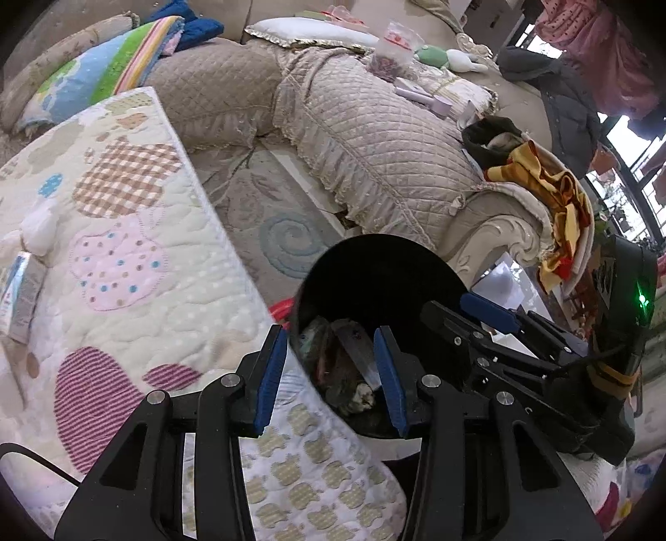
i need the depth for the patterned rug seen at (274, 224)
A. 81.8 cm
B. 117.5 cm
A. 81.8 cm
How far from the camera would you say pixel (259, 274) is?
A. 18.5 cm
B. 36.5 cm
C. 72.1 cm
C. 72.1 cm
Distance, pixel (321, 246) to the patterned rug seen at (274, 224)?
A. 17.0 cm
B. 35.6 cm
A. 17.0 cm
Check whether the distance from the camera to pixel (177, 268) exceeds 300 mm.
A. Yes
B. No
B. No
